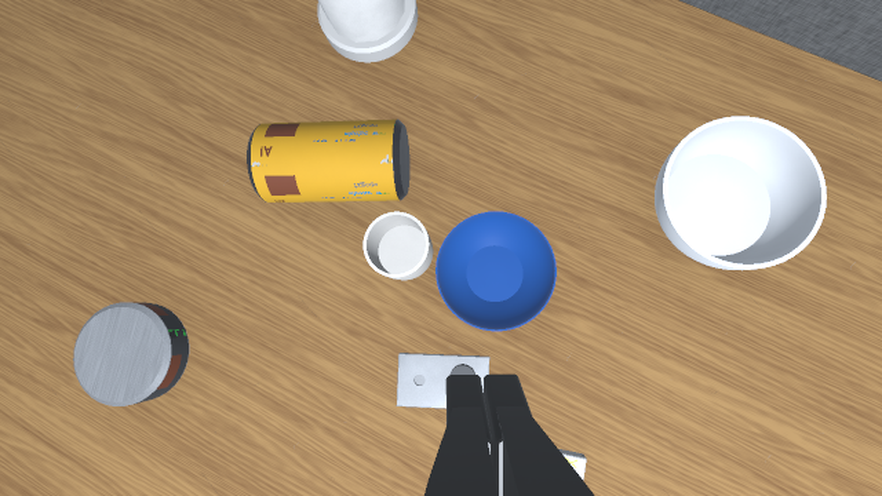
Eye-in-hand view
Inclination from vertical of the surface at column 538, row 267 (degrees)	44°
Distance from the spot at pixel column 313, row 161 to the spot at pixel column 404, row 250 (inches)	4.2 inches
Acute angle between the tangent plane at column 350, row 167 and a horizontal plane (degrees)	25°
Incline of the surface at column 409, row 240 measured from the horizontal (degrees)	0°
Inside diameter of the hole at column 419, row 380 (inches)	0.4 inches
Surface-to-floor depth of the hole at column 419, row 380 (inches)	0.2 inches
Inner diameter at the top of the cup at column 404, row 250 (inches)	1.8 inches
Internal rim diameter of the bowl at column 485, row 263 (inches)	3.6 inches
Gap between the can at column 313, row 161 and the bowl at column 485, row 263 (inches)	1.9 inches
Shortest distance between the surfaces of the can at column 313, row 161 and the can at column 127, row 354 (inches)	5.1 inches
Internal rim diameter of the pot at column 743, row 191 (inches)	4.3 inches
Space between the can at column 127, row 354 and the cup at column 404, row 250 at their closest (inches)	7.0 inches
